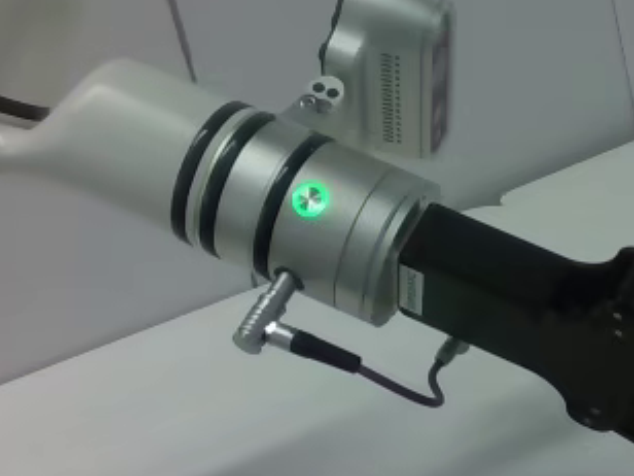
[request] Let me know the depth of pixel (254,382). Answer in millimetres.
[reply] It's roughly 768 millimetres from the lens.
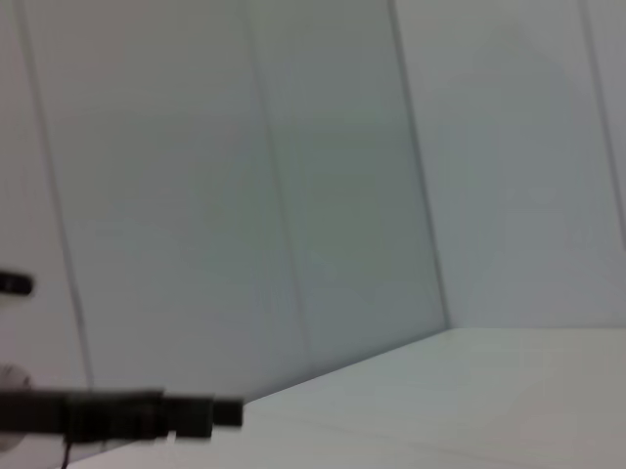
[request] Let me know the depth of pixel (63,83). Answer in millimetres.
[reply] It's roughly 840 millimetres from the lens.
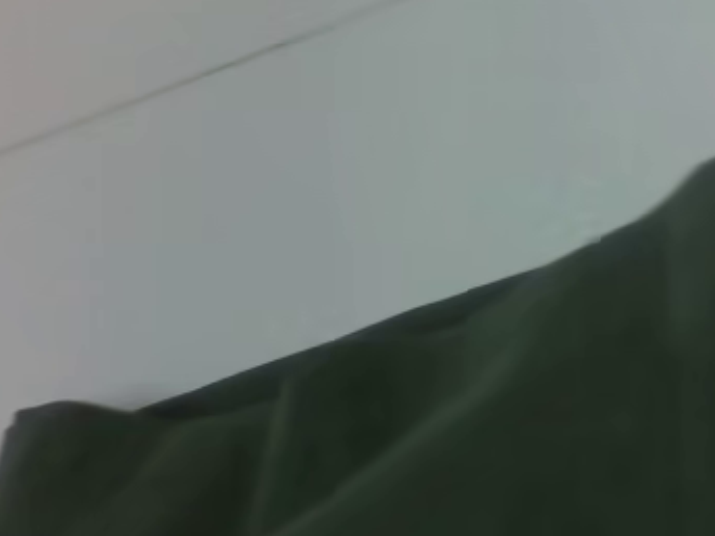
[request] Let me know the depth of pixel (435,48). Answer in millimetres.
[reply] It's roughly 375 millimetres from the lens.
